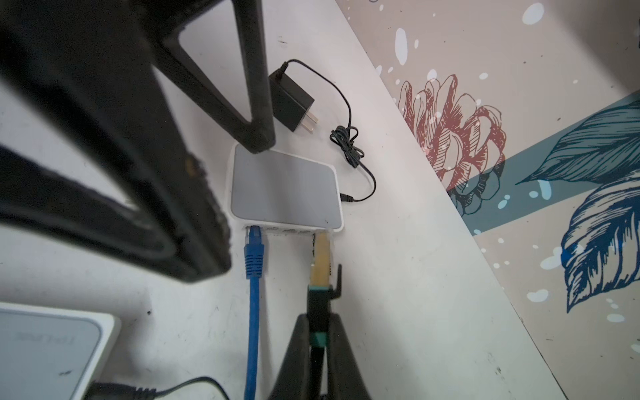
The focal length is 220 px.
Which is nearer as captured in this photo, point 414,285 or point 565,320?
point 414,285

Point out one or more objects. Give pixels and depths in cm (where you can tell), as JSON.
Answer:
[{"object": "plug", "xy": [320, 255], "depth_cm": 9.4}, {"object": "blue cable", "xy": [254, 264]}, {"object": "black power adapter", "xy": [290, 102], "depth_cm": 23.3}, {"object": "switch", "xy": [284, 187], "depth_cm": 19.3}]

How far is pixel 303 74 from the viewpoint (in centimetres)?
31.8

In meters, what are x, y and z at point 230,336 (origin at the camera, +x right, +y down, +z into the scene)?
(-0.058, 0.086, 0.148)

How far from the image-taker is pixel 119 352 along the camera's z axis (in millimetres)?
120

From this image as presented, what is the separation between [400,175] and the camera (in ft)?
1.110

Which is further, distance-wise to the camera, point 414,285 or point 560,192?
point 560,192

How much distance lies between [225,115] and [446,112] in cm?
43.0

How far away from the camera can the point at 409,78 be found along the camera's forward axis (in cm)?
45.4

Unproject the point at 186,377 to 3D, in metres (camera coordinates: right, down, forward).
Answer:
(-0.076, 0.098, 0.129)

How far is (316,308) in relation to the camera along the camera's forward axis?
0.289ft

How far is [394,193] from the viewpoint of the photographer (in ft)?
1.021

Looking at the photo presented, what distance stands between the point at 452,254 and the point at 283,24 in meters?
0.410

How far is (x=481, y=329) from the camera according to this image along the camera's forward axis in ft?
0.936

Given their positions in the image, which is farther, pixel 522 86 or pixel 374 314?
pixel 522 86

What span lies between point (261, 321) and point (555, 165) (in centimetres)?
43.9

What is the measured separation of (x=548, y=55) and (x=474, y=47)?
0.098 meters

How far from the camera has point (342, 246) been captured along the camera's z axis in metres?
0.228
